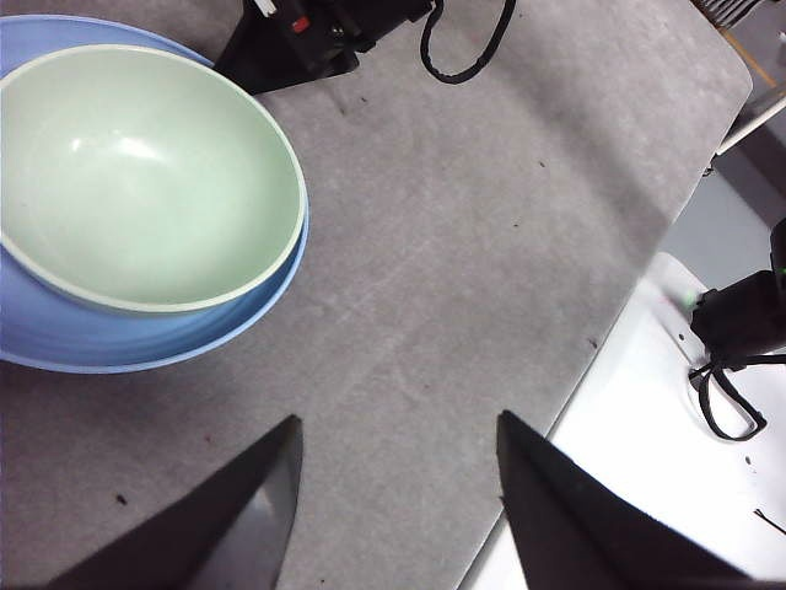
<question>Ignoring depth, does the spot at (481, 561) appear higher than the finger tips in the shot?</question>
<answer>no</answer>
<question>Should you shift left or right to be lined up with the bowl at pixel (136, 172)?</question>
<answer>left</answer>
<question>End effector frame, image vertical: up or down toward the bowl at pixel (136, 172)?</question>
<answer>up</answer>
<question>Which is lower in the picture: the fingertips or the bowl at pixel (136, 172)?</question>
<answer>the fingertips</answer>
